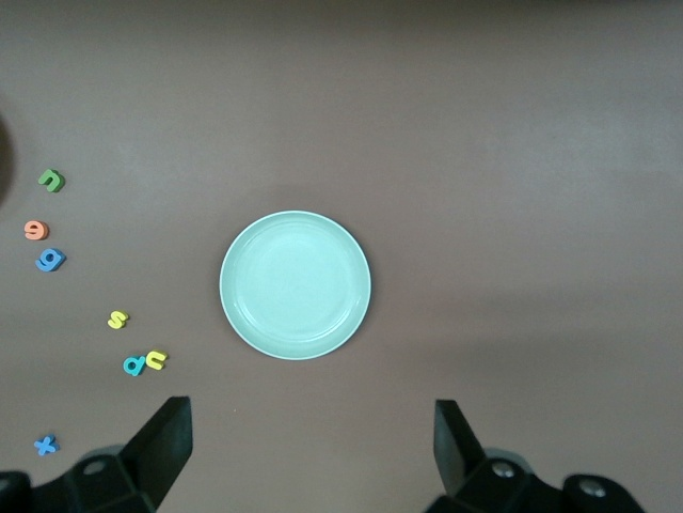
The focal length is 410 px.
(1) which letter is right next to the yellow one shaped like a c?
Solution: The blue letter that looks like an a or d is right next to it.
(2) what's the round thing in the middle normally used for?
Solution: It's a plate, normally used for serving or eating food.
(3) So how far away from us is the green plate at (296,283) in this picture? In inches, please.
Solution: 22 inches
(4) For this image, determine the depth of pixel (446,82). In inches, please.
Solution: 21 inches
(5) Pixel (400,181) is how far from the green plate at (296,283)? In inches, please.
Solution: 8 inches
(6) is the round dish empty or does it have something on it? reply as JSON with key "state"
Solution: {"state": "empty"}
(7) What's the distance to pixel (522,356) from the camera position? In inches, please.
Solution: 23 inches
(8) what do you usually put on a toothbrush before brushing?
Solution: toothpaste
